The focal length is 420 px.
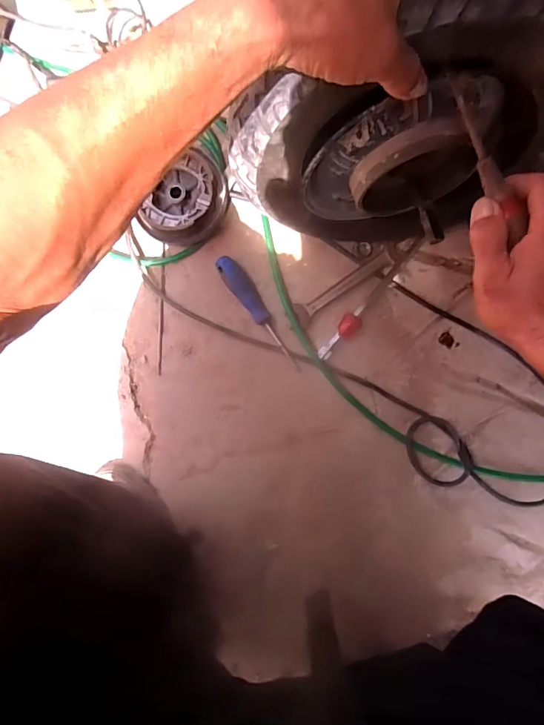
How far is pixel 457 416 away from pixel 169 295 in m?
0.426

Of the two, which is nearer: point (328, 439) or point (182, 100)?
point (182, 100)

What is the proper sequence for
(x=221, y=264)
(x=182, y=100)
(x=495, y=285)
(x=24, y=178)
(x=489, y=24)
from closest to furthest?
(x=24, y=178), (x=182, y=100), (x=489, y=24), (x=495, y=285), (x=221, y=264)

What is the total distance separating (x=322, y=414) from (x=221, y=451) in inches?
6.10

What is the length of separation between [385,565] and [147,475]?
0.356 m

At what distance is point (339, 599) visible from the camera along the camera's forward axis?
61.3cm

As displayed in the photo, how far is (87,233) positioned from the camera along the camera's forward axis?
22.7cm

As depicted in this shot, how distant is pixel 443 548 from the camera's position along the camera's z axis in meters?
0.566

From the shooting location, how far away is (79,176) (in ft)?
0.660

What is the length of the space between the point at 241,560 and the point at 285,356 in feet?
1.006

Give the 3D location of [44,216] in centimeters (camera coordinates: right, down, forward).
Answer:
(-10.6, -6.8, 19.8)

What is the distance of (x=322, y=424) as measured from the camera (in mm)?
591

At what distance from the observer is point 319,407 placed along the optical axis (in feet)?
1.926

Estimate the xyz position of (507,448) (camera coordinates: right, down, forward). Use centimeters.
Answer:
(30.6, 11.2, 55.2)

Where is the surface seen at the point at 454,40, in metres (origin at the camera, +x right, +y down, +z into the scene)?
(0.112, -0.198, 0.261)

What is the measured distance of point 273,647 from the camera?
1.990ft

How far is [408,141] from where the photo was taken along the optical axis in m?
0.363

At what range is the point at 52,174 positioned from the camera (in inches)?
7.70

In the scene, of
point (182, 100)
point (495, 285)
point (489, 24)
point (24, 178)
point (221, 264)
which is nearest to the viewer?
point (24, 178)

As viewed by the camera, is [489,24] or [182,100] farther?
[489,24]

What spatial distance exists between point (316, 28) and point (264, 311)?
1.211 ft

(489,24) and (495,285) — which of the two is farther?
(495,285)

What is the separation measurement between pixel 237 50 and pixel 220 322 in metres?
0.398
